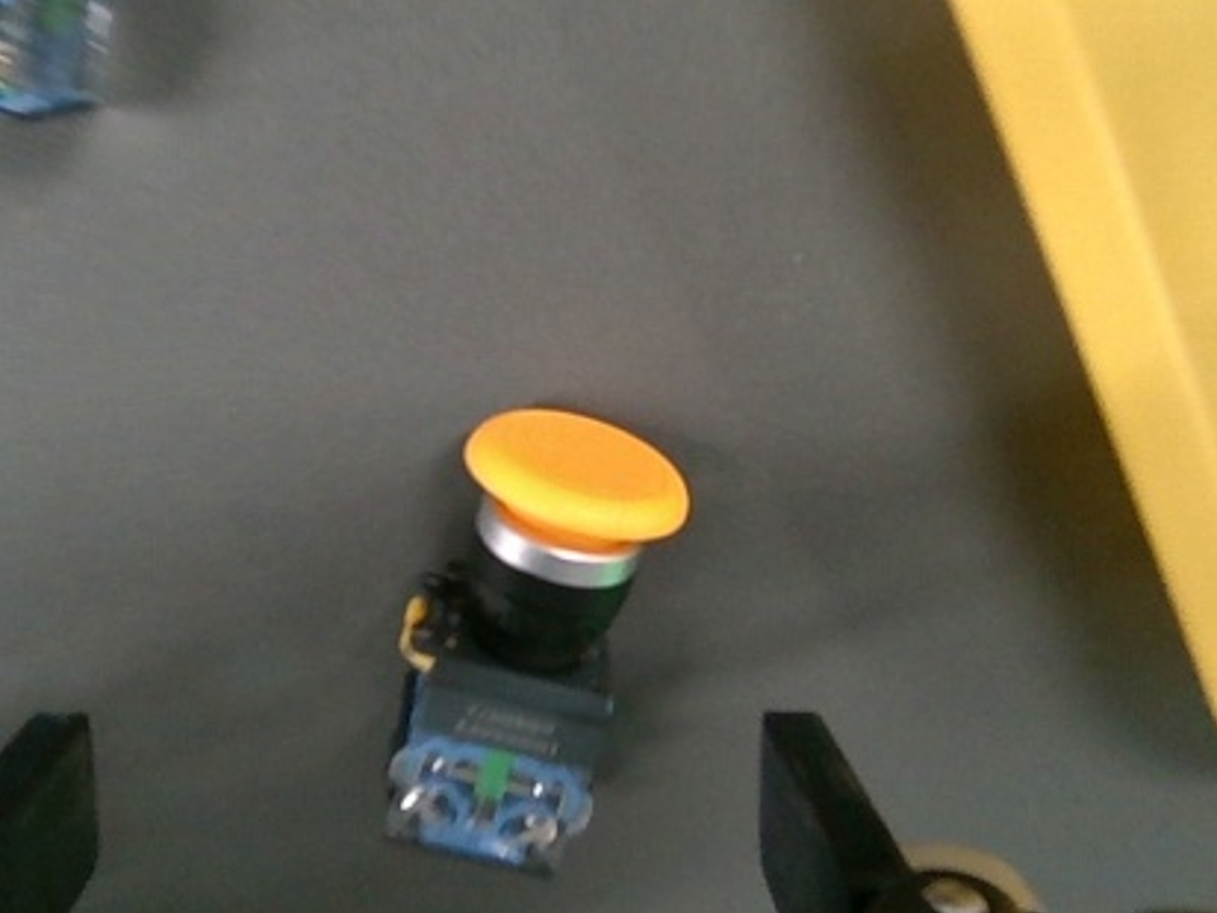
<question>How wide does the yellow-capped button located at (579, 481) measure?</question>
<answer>1.5 inches</answer>
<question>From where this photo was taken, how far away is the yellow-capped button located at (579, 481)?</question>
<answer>7.5 inches</answer>
